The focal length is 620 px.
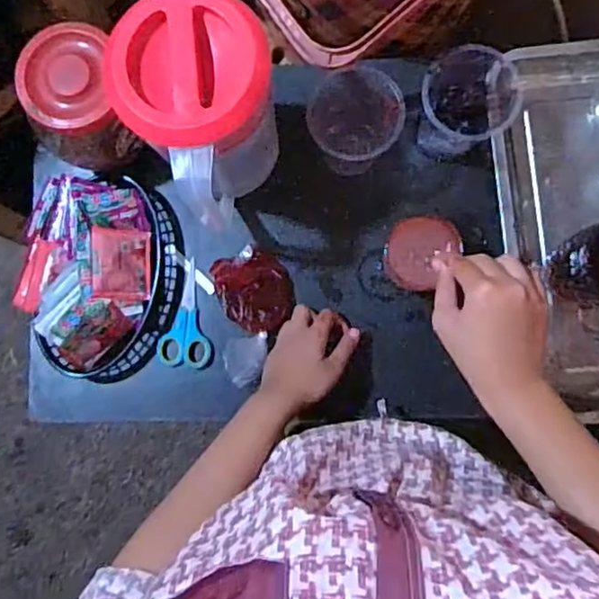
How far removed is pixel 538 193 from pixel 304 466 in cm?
39.7

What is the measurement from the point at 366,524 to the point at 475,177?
1.393ft

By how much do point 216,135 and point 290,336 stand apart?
0.238 m

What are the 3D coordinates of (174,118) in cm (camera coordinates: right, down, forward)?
(-9.5, -13.8, 46.0)

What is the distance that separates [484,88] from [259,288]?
0.303 m

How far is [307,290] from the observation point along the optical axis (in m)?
0.679

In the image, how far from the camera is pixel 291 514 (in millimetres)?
338

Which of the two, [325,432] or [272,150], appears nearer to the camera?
[325,432]

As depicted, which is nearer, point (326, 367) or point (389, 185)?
point (326, 367)

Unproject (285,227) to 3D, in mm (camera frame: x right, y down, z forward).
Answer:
(-16, -79, 680)

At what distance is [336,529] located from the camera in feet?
1.081

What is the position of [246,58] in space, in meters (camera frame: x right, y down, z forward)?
(-0.040, -0.184, 0.461)

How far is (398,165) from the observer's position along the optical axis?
2.211ft

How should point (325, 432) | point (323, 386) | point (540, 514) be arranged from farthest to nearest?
point (323, 386) → point (325, 432) → point (540, 514)

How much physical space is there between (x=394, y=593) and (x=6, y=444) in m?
1.317

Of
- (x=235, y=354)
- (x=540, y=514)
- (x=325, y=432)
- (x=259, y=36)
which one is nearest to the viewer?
(x=540, y=514)

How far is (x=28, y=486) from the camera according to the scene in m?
1.390

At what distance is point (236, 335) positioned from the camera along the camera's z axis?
65.7 centimetres

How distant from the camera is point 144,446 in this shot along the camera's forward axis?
1426mm

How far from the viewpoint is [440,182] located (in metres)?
0.661

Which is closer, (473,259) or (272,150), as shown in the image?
(473,259)

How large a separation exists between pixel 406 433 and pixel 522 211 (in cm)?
27.5

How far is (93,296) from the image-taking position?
24.11 inches
